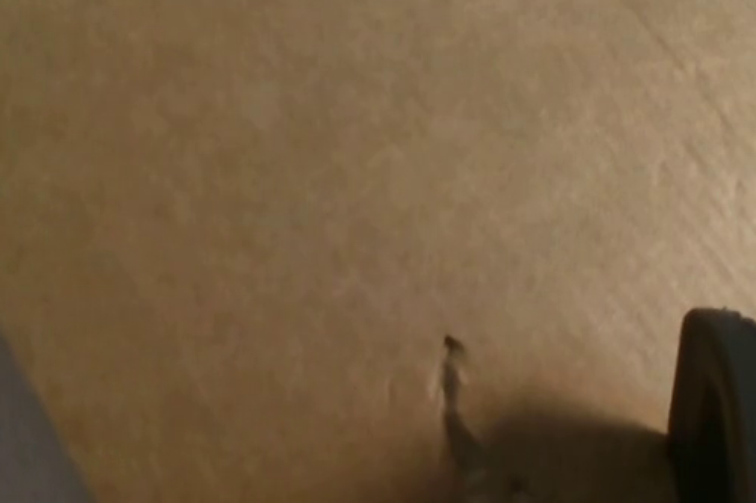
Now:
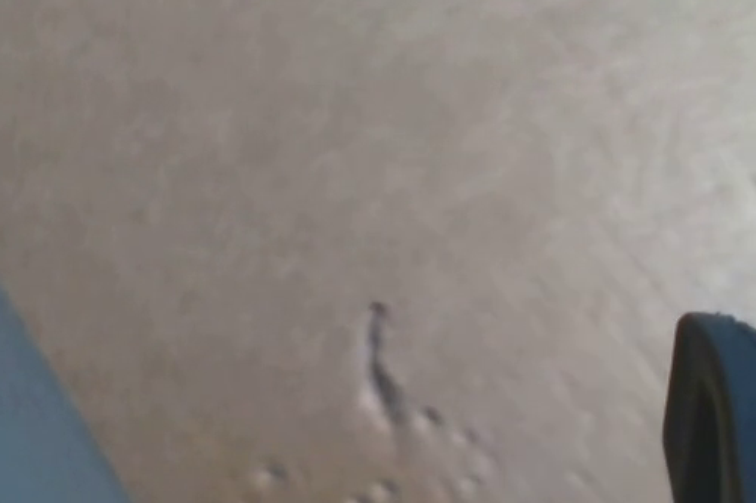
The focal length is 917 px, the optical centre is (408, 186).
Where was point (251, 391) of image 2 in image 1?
[300, 450]
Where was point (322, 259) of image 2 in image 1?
[385, 280]
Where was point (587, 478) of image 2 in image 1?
out of view
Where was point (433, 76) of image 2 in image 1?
[508, 63]
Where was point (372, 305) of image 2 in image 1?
[447, 341]
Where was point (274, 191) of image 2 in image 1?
[326, 192]
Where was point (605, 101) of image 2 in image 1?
[699, 106]
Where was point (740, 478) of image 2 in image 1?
on the gripper
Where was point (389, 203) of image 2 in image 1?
[462, 213]
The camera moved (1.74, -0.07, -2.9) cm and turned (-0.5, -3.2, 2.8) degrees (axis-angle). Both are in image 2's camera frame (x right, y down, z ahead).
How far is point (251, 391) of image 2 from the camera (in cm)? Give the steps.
Same point in image 1: (300, 450)
Lens distortion: small
With the camera's turn undone = (300, 450) rotated by (0.5, 3.2, -2.8) degrees = (365, 444)
Shift in x = 365 − 251 = 114 px
Pixels from centre = 365 − 408 = -43 px
Depth = (focal length × move right − pixels from centre × move ahead) / shift = (917 × 1.74 − (-43) × (-2.9)) / 114 = (1595.58 − 124.7) / 114 = 1470.88 / 114 = 12.9 cm
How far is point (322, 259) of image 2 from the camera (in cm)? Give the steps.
Same point in image 1: (385, 280)
Lens distortion: small
With the camera's turn undone = (385, 280) rotated by (0.5, 3.2, -2.8) degrees = (441, 272)
Shift in x = 441 − 322 = 119 px
Pixels from centre = 441 − 408 = 33 px
Depth = (focal length × move right − pixels from centre × move ahead) / shift = (917 × 1.74 − 33 × (-2.9)) / 119 = (1595.58 − (-95.7)) / 119 = 1691.28 / 119 = 14.2 cm
